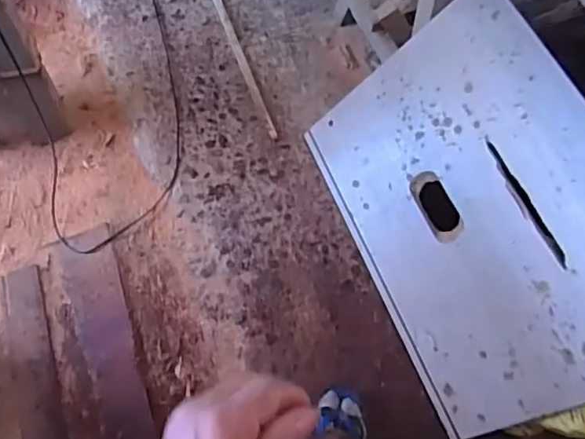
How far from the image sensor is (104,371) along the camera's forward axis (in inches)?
51.05

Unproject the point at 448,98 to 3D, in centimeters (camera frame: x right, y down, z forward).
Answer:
(33.8, -26.5, 121.1)

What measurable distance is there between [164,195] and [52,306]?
0.40 meters

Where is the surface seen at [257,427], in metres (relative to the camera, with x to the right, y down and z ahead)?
(-0.022, 0.127, 0.338)

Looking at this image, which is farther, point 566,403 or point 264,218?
point 264,218

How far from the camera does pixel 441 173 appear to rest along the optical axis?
122.8 cm

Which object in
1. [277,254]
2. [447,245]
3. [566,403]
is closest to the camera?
[566,403]

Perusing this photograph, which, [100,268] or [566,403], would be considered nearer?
[566,403]

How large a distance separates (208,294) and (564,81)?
2.906ft

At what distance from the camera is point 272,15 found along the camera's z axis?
167.9 cm

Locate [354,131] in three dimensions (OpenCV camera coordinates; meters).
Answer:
(0.153, -0.222, 1.375)

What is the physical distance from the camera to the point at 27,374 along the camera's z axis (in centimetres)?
126.8

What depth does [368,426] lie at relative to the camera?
1.26 meters

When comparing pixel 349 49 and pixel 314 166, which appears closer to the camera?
pixel 314 166

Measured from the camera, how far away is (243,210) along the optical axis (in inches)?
54.90

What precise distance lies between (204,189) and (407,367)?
2.140ft

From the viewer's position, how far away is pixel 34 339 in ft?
4.28

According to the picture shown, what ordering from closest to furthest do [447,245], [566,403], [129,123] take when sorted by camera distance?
[566,403] < [447,245] < [129,123]

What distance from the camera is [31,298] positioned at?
1.35 meters

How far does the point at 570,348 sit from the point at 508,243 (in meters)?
0.22

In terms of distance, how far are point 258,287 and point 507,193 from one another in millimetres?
584

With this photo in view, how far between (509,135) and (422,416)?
634 millimetres

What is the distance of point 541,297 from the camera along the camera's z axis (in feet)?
3.59
